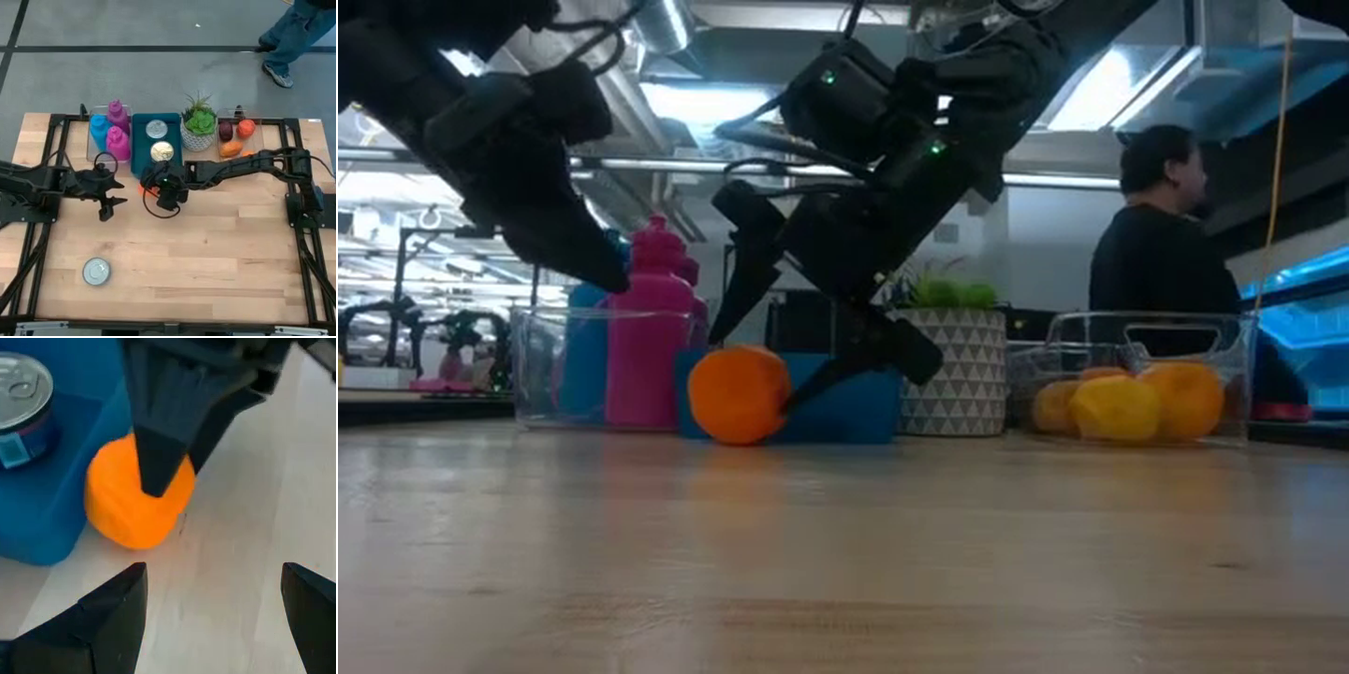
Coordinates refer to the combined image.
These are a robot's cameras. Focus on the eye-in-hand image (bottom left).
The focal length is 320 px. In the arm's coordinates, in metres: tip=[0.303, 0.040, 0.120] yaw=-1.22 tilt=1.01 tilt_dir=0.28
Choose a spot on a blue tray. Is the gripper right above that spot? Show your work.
Blue tray: pixel (10, 507)
Spot straight below the gripper: (182, 659)
Offset right in the picture ≈ -0.128 m
Offset up in the picture ≈ 0.101 m
Picture right, in the arm's axes = (cos(yaw), sin(yaw)) = (cos(-1.22), sin(-1.22)) = (0.344, -0.939)
Picture up, in the arm's axes = (-sin(yaw), cos(yaw)) = (0.939, 0.344)
Move = offset right × picture right + offset up × picture up = -0.128 × (0.344, -0.939) + 0.101 × (0.939, 0.344) = (0.051, 0.155) m
New position = tip + move = (0.303, 0.040) + (0.051, 0.155) = (0.354, 0.195) m
Distance to move = √(0.051² + 0.155²) = 0.163 m
Lined up (within 0.02 m)? 0.163 ≥ 0.02, so no
